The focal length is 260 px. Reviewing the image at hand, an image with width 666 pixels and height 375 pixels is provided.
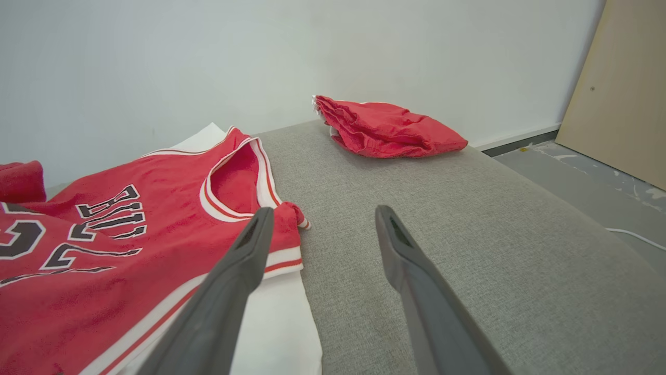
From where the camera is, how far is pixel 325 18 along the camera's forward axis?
1.809 feet

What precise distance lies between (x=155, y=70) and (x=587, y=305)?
70.3 centimetres

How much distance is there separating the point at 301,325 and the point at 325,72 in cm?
56.9

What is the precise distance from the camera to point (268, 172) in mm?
290

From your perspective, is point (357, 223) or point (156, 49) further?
point (156, 49)

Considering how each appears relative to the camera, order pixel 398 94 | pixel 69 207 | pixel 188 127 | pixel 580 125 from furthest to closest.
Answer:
pixel 580 125 > pixel 398 94 > pixel 188 127 > pixel 69 207

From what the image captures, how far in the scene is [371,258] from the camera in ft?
0.67

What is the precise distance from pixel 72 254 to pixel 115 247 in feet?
0.10

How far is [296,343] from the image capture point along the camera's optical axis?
163 mm

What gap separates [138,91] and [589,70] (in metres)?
1.40

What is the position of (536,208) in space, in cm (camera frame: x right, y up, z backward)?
(19.7, -2.2, -24.1)

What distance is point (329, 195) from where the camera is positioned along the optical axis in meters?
0.27

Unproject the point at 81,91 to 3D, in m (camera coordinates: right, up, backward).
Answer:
(-0.491, 0.186, -0.484)

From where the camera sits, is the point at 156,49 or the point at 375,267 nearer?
the point at 375,267

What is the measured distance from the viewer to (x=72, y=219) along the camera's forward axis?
0.25 meters

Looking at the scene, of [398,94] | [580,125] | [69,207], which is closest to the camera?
[69,207]

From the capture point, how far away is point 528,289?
17.9cm

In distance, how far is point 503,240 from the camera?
21.2 cm

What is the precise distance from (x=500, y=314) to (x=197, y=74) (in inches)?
24.56

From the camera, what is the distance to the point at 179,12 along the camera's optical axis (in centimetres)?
47.2

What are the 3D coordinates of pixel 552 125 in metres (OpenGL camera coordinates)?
(0.871, 0.238, -0.978)

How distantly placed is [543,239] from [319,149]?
265mm

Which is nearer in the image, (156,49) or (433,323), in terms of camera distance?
(433,323)
